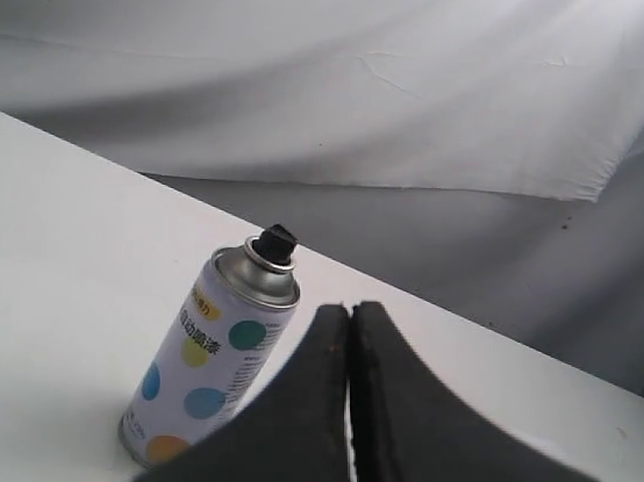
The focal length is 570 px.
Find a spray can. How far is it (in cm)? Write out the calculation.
Position in the image: (208, 361)
Endpoints: (173, 324), (258, 372)
Size in pixels = sqrt((258 - 173)**2 + (372 - 324)**2) = 98 px
Physical size ~ 5.7 cm
Distance = focal length * physical size / size in pixels = 570 * 5.7 / 98 = 33.2 cm
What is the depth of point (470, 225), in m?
1.06
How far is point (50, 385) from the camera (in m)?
0.36
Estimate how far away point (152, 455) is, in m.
0.34
